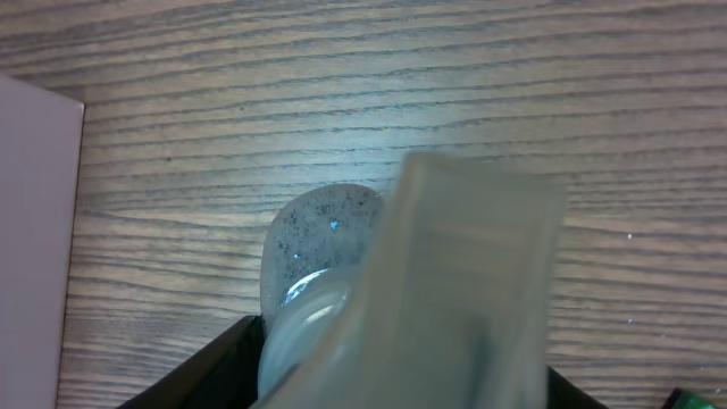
how far is pixel column 292, row 60 from pixel column 75, row 136 in real life
[A] 2 inches
[B] 5 inches
=> [B]
What's the length of the vector from pixel column 619, row 43 to pixel column 444, row 81?
[A] 2 inches
[B] 7 inches
[C] 1 inch
[D] 4 inches
=> [D]
does pixel column 18, row 158 sit closer to the lens than pixel column 595, row 326 does
[A] No
[B] Yes
=> [B]
Distance between pixel column 18, row 158 and pixel column 595, row 326 please
[A] 11 inches
[B] 32 inches
[C] 19 inches
[D] 6 inches
=> [A]
What's the distance from my viewpoint to pixel column 619, row 43?
[A] 2 inches
[B] 7 inches
[C] 4 inches
[D] 14 inches
=> [B]
